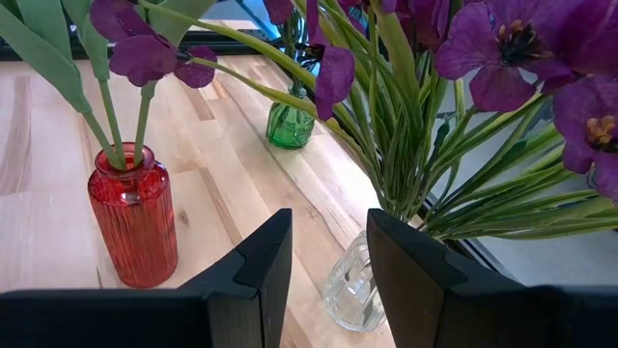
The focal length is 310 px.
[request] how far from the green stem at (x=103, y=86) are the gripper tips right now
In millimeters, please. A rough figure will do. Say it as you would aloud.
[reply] one hundred sixty-nine millimetres
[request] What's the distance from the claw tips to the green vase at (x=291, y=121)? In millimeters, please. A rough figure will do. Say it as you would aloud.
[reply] three hundred forty-two millimetres
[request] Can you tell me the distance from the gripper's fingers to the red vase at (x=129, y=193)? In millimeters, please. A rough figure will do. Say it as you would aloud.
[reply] one hundred sixty-eight millimetres
